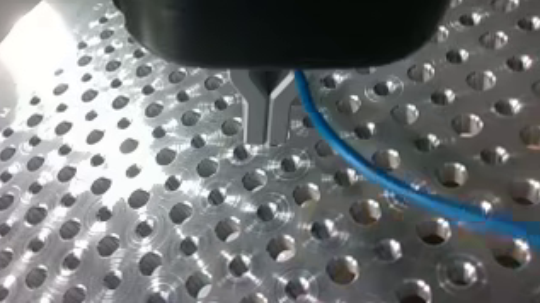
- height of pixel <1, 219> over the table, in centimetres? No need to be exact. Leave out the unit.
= 0
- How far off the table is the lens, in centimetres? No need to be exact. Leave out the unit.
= 15
